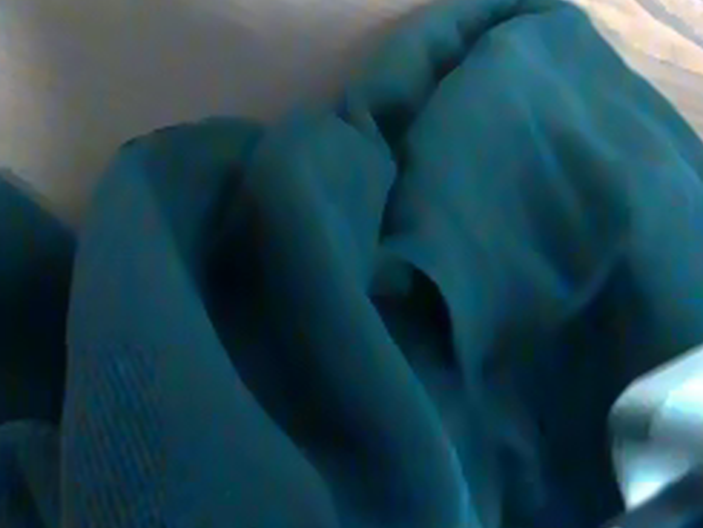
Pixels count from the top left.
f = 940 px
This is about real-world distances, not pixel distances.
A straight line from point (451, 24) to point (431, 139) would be 48mm long.
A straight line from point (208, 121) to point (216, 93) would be 19mm long.
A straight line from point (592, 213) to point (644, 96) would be 65mm long.
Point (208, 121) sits 264mm from the camera.
